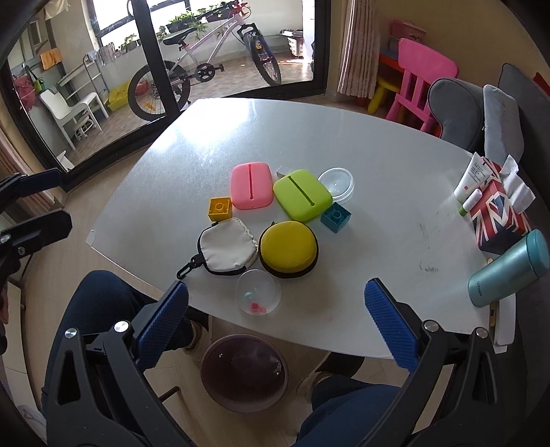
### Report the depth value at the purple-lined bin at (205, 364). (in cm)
41.0 centimeters

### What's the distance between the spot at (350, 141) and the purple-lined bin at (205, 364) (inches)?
24.3 inches

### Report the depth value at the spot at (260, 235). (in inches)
12.1 inches

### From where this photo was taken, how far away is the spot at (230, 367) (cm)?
54.0 centimeters

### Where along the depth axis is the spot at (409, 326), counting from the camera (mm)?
68 millimeters

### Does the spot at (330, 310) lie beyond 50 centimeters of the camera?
No

